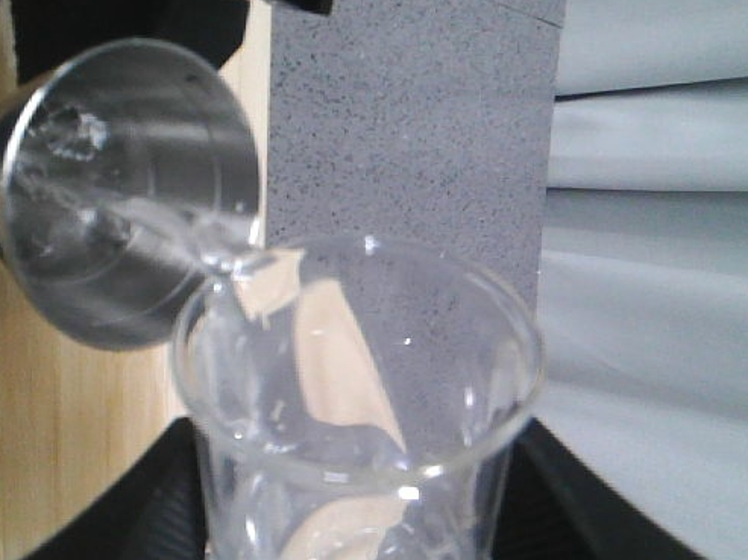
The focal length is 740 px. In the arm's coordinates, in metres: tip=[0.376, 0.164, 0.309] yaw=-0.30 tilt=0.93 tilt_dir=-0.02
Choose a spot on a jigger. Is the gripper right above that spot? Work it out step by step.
Jigger: at (85, 181)
Spot straight below the gripper: (363, 469)
Gap right in the image ≈ -0.013 m
Gap up in the image ≈ 0.046 m
Image right, in the arm's axes = (cos(yaw), sin(yaw)) = (cos(-0.30), sin(-0.30)) = (0.955, -0.296)
Image up, in the arm's axes = (-sin(yaw), cos(yaw)) = (0.296, 0.955)
Move = gap right × image right + gap up × image up = -0.013 × (0.955, -0.296) + 0.046 × (0.296, 0.955) = (0.001, 0.048) m
Goal = tip + move = (0.376, 0.164) + (0.001, 0.048) = (0.377, 0.212) m
Length of the move = √(0.001² + 0.048²) = 0.048 m
Lined up (within 0.02 m)? 0.048 ≥ 0.02, so no
